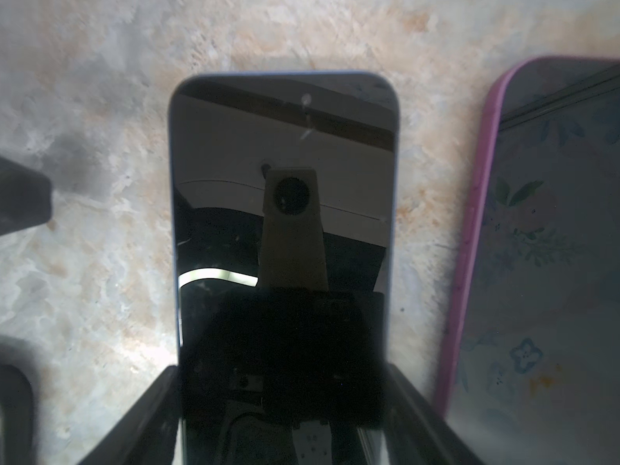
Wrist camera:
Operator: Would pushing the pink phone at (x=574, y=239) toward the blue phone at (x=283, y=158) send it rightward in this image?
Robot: No
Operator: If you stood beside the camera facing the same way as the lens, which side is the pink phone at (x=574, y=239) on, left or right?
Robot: Right
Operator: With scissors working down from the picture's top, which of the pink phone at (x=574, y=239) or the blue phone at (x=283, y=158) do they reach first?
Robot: The blue phone
